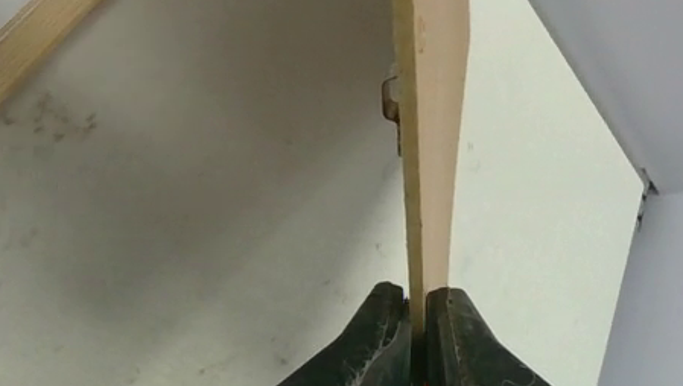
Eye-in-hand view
Tell me if the point at (55, 184) is nearer to the camera than 500 millimetres.
Answer: Yes
How far apart, point to point, are the point at (55, 184) and the point at (32, 172)? I need it in mm. Roughly is fine. Reply in plain English.
Answer: The distance of the point at (55, 184) from the point at (32, 172) is about 10 millimetres.
Find the distance between the point at (105, 380) and the camera. I need it in mm. Roughly is fine. Reply in plain English.
Answer: From where the picture was taken, the point at (105, 380) is about 313 millimetres away.
From the point at (484, 345), how far is the point at (105, 380)? I need it in mm. Roughly is fine. Reply in plain English.
Answer: A straight line from the point at (484, 345) to the point at (105, 380) would be 257 millimetres long.
Answer this for the image: the point at (32, 172) closer to the camera than the point at (181, 169)?
Answer: Yes
